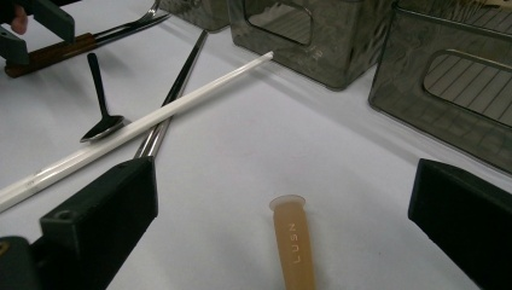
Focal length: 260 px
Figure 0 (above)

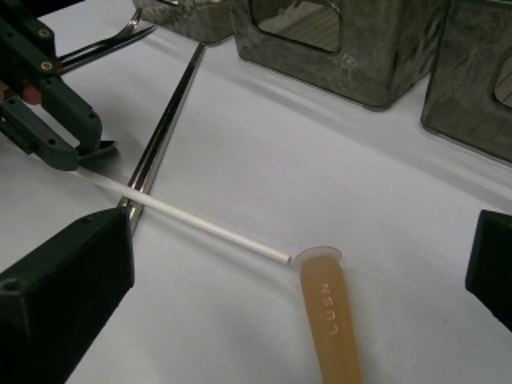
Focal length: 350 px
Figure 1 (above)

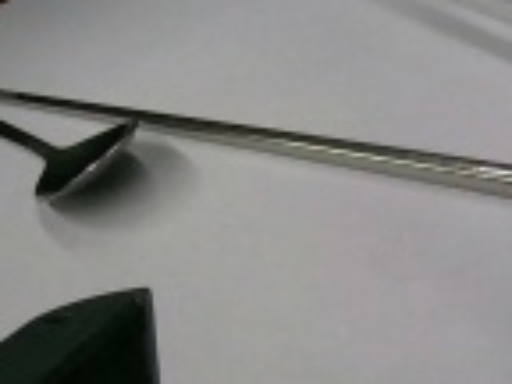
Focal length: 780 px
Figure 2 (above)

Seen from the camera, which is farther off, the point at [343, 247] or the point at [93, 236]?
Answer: the point at [93, 236]
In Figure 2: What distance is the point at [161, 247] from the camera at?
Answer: about 0.228 m
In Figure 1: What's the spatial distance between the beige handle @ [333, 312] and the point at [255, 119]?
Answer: about 0.152 m
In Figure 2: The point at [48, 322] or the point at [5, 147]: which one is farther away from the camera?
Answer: the point at [5, 147]
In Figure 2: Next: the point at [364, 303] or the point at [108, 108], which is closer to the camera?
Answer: the point at [364, 303]
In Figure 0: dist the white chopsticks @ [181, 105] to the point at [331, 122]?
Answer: about 0.126 m
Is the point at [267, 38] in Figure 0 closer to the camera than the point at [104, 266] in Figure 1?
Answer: no
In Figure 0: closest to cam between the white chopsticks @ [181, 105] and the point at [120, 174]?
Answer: the point at [120, 174]
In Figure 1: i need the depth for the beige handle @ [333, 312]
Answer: about 0.129 m
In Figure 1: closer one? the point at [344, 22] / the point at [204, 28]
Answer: the point at [344, 22]
